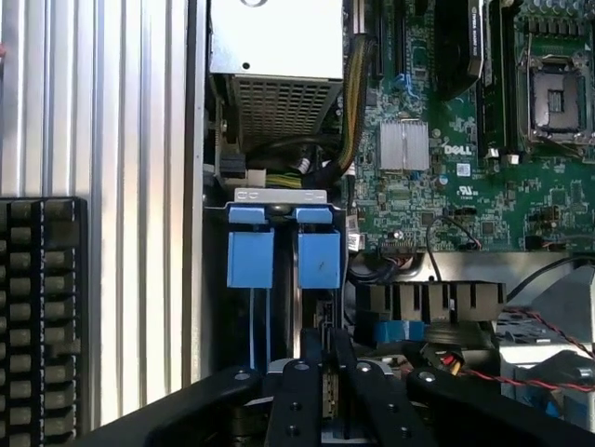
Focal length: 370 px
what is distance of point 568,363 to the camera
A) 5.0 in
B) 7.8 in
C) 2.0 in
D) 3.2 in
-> B
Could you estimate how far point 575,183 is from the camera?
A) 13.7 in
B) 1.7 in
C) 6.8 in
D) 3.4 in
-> A
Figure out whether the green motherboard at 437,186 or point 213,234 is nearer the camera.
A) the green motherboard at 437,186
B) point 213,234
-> B
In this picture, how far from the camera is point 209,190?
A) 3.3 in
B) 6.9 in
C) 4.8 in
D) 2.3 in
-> B
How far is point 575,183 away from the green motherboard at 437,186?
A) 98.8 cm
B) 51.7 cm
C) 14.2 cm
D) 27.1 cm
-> C
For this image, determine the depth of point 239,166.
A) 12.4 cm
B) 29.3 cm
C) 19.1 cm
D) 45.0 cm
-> C
